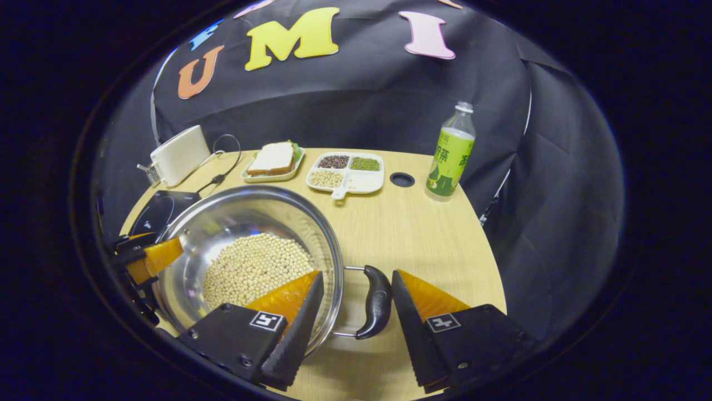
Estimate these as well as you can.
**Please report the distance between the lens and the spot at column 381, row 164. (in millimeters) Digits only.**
396

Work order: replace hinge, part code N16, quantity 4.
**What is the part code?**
The part code is N16.

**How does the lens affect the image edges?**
Fisheye distortion with dark edges.

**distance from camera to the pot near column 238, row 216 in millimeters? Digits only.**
231

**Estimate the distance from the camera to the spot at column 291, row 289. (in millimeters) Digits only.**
107

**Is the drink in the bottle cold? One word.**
Unknown

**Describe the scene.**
A light wooden table holds a metal pot of pale beans, a sandwich, a divided white dish of beans and a bottle with a green label. Black gripper jaws with orange parts reach in from the bottom. Behind the table, colorful letters hang on a dark cloth backdrop.

